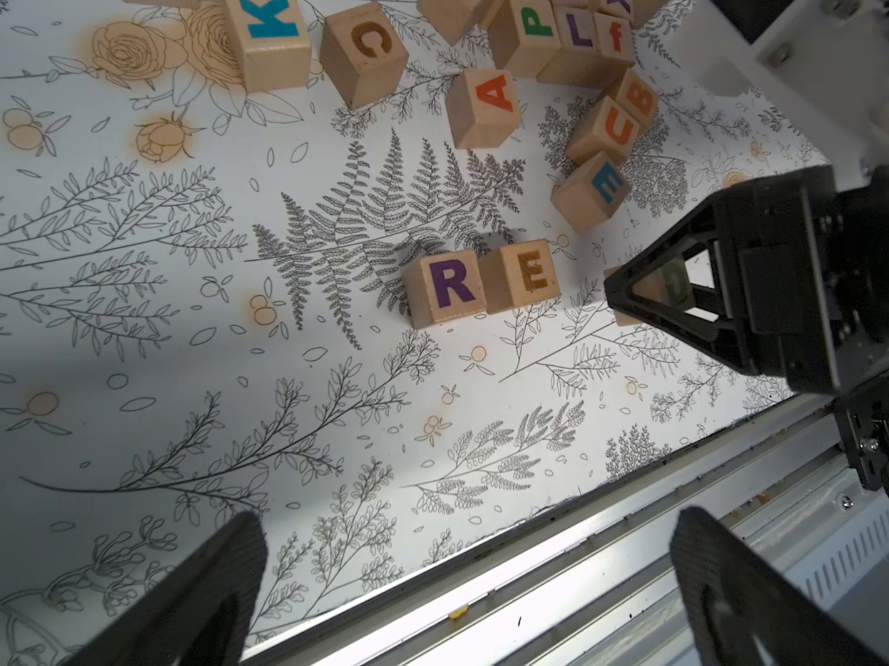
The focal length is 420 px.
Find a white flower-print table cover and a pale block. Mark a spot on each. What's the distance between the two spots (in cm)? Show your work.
White flower-print table cover: at (143, 357), depth ≈ 16.9 cm
Pale block: at (268, 31), depth ≈ 18.1 cm
Difference across the image ≈ 13.7 cm
Depth difference = 18.1 - 16.9 = 1.2 cm
Straight-line distance = sqrt(difference across the image^2 + depth difference^2) = sqrt(13.7^2 + 1.2^2) = 13.8 cm
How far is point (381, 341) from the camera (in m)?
0.208
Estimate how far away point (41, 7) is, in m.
0.175
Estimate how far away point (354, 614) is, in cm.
18.4
